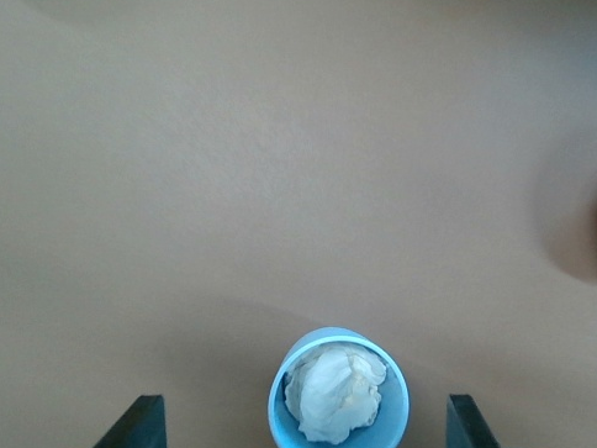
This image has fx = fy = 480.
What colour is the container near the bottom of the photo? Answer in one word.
Blue
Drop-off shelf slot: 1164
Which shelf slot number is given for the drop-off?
The drop-off shelf slot is 1164.
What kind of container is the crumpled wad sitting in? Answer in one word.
Cup
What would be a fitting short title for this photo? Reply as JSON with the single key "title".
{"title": "Crumpled Wad in a Blue Cup"}
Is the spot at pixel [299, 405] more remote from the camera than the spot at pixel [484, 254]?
No.
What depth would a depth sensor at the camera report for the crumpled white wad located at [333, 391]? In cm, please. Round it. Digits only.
30
